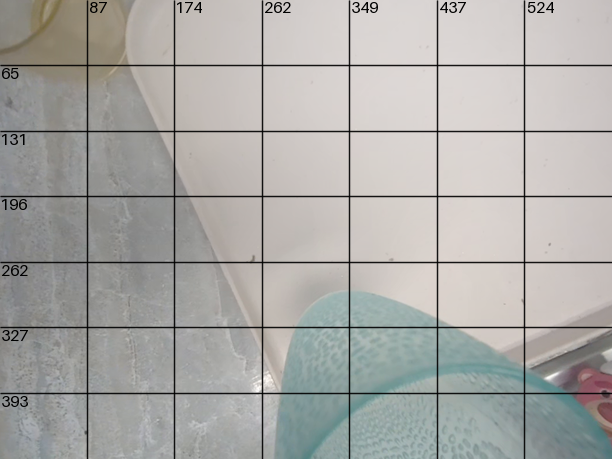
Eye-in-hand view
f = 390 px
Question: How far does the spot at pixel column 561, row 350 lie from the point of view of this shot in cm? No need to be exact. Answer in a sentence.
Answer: Its depth is about 24 cm.

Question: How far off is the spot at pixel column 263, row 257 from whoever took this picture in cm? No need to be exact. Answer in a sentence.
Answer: It's about 24 cm away.

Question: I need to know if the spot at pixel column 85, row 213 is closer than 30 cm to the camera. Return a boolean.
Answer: True

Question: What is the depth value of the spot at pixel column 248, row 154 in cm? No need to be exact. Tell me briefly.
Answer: Looks like 23 cm.

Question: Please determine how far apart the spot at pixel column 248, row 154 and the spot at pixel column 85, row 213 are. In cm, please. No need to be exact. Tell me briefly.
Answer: Approximately 11 cm.

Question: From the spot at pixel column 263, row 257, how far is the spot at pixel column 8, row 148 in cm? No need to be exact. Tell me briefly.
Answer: Approximately 17 cm.

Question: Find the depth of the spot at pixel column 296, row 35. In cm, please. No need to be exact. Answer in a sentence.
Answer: It's 23 cm away.

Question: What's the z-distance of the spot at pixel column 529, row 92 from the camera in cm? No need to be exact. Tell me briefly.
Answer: Roughly 23 cm from the viewpoint.

